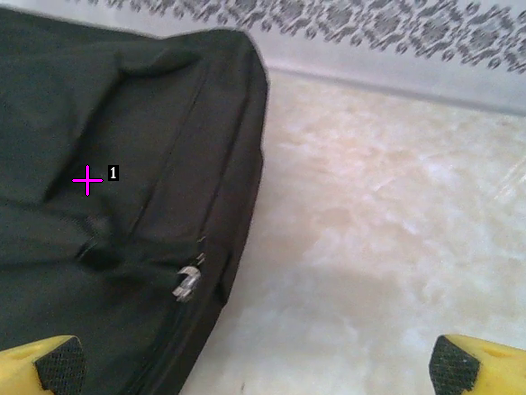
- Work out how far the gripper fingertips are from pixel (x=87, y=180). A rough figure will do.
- 16 centimeters
